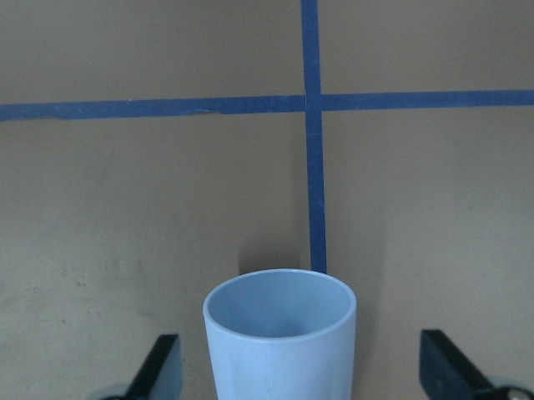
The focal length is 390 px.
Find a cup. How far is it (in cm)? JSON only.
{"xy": [280, 325], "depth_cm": 23.5}
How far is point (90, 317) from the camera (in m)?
0.235
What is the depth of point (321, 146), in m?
0.235
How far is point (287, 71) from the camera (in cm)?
22.8
